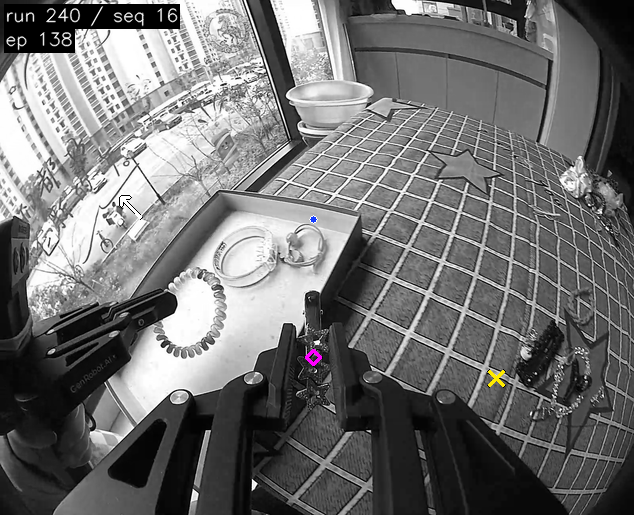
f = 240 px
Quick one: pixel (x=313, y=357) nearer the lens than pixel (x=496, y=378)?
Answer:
Yes
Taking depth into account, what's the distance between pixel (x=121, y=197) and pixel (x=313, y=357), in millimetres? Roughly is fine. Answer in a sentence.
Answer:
The vector from pixel (x=121, y=197) to pixel (x=313, y=357) has a length of 875 millimetres.
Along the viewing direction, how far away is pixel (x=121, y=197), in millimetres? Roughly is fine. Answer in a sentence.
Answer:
Along the camera's viewing axis, pixel (x=121, y=197) is 622 millimetres out.
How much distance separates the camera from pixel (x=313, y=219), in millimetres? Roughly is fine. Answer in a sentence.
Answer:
The distance from the camera to pixel (x=313, y=219) is 270 millimetres.
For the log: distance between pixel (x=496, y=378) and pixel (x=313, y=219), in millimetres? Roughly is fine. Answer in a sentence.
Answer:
The Euclidean distance from pixel (x=496, y=378) to pixel (x=313, y=219) measures 245 millimetres.
